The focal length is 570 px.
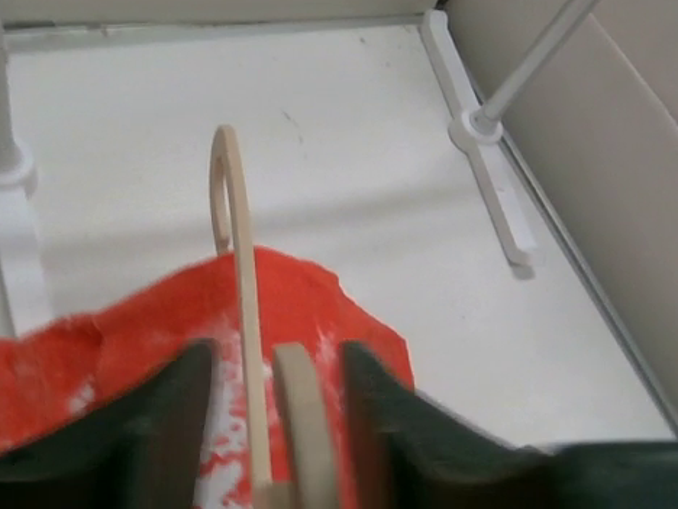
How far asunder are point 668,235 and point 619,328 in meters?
0.115

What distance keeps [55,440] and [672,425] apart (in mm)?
707

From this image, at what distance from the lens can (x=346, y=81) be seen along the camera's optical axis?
2.249ft

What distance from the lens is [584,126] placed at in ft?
2.304

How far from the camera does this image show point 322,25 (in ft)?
2.375

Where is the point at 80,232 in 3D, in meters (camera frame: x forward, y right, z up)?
(0.476, -0.224, 0.019)

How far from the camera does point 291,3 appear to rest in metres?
0.708

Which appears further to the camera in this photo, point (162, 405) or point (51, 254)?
point (51, 254)

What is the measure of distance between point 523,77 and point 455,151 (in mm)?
112

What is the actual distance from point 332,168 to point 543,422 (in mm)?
336

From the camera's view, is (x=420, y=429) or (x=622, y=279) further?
(x=622, y=279)

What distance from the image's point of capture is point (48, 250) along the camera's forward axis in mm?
459

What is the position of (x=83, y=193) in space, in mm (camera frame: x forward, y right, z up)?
(495, -229, 55)

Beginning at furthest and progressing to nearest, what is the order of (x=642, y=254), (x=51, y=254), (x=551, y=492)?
(x=642, y=254), (x=51, y=254), (x=551, y=492)

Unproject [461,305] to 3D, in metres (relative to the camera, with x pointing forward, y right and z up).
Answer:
(0.594, 0.125, -0.053)

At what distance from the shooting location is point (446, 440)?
80 millimetres

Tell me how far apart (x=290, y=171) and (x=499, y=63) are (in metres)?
0.367

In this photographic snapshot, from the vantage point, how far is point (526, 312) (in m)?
0.623

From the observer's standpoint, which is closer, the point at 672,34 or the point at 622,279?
the point at 672,34

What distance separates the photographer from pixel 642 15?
0.628 meters

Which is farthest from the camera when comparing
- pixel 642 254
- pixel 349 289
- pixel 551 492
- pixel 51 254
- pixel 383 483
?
pixel 642 254

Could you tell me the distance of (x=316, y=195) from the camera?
591 millimetres

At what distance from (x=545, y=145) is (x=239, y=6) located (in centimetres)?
41.6
